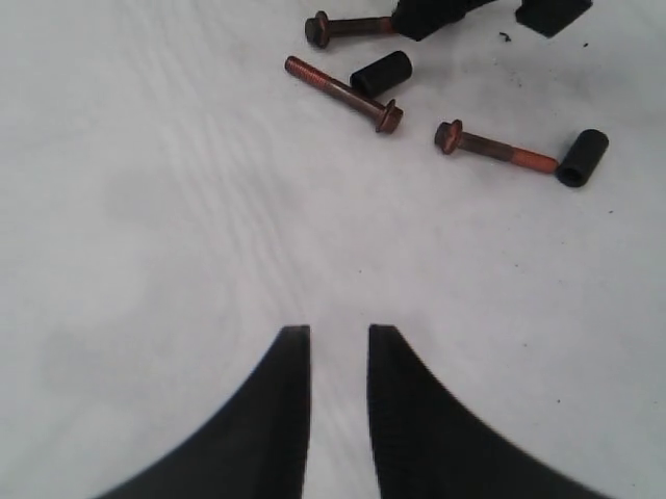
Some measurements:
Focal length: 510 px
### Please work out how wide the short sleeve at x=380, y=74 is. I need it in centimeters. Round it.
~2 cm

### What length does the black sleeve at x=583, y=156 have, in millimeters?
~38 mm

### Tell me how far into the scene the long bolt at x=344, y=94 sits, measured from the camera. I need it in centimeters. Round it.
~29 cm

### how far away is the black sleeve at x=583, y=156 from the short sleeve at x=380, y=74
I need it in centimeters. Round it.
~12 cm

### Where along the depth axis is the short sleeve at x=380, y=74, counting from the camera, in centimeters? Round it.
~29 cm

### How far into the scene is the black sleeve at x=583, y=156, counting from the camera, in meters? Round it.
~0.29 m

